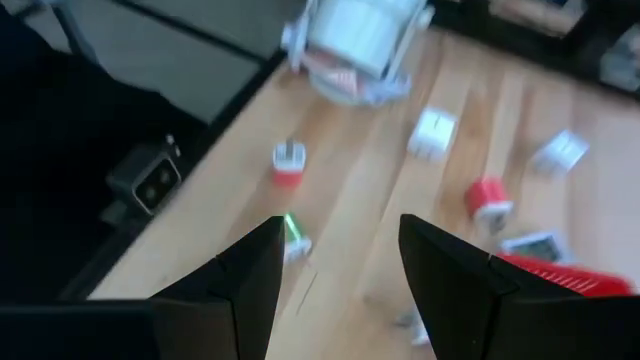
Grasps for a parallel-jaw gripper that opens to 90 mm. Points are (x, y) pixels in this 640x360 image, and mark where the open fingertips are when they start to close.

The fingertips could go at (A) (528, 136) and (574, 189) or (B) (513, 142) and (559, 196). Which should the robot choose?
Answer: A

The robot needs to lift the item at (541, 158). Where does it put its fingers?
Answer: [[535, 142], [576, 173]]

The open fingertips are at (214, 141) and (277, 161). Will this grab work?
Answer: No

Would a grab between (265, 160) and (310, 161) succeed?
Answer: Yes

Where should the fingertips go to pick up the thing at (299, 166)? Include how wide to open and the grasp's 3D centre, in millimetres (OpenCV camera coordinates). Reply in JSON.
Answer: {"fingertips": [[262, 170], [312, 169]], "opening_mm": 49, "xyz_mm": [-30, -7, 322]}

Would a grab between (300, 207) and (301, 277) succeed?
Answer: Yes

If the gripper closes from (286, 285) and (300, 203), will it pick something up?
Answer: Yes

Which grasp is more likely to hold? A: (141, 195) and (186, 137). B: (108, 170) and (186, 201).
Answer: B

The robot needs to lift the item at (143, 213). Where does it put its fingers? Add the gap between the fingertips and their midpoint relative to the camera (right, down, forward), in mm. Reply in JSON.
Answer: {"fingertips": [[114, 212], [190, 146]], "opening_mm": 85, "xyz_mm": [-144, 0, 286]}

